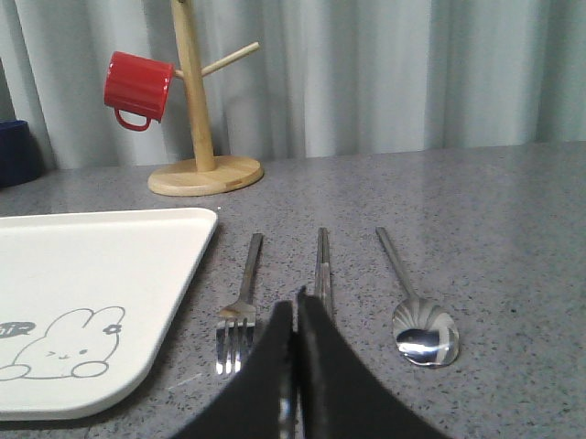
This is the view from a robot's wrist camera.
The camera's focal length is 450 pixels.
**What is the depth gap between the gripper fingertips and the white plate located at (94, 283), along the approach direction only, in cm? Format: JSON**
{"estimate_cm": 21.1}

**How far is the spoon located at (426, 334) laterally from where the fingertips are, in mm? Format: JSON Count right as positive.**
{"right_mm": 74}

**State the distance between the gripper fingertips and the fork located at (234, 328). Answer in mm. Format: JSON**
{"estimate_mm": 157}

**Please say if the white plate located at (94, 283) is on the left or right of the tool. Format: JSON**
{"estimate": "left"}

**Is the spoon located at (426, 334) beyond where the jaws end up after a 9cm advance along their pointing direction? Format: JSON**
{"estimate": true}

